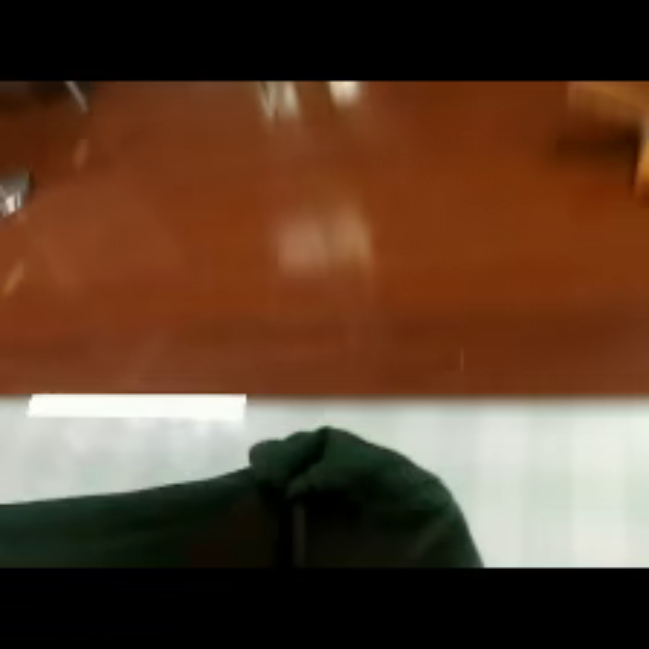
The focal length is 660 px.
Estimate how far from the lens point 635,467 is. Answer in mm. Number only. 549
Estimate how far from the lens point 595,456 is. Answer in mm. Number only. 565
Estimate how far from the lens point 522,499 is. Answer in mm. Number only. 569
Estimate how far from the lens point 601,511 is. Answer in mm. Number only. 542
Estimate how far from the lens point 540,438 is. Answer in mm. Number only. 591
